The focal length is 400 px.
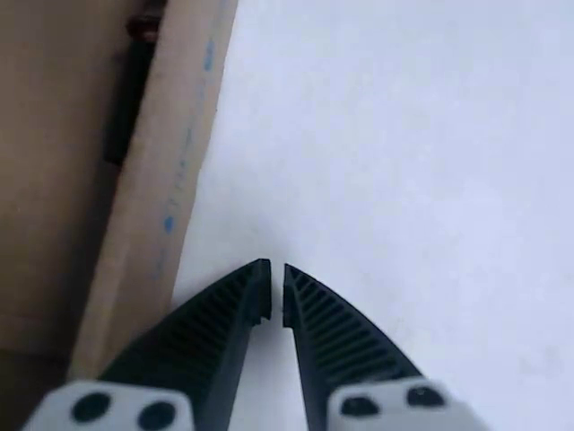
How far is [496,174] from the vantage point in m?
0.146

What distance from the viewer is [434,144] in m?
0.146

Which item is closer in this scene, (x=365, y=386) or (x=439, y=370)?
(x=365, y=386)

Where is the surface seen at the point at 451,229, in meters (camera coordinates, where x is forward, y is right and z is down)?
(0.142, 0.055, 0.005)

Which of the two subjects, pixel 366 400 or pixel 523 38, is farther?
pixel 523 38

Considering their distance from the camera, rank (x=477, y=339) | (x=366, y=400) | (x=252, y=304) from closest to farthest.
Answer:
(x=366, y=400) → (x=252, y=304) → (x=477, y=339)

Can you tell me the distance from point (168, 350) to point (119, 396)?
0.060 ft

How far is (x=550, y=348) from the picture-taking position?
0.455 ft

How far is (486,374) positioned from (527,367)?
1.5 cm

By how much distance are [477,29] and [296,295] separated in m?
0.122

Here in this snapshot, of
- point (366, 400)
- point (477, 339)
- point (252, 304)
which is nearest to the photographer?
point (366, 400)

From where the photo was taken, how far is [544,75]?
15.3cm

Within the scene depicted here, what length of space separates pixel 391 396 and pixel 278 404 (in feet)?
0.217

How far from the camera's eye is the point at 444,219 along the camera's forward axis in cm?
14.3

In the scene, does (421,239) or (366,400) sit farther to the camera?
(421,239)

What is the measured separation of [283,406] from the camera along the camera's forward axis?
13.1 centimetres

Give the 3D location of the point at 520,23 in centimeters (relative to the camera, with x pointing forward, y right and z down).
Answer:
(15.5, 8.6, -7.4)

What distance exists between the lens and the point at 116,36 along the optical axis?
146 mm

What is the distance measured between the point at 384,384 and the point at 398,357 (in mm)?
15

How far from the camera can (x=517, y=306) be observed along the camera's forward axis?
0.140 meters

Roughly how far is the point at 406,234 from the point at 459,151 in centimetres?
3.7

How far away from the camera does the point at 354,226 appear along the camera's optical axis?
0.140m

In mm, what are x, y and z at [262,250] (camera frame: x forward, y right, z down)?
(137, -11, 12)
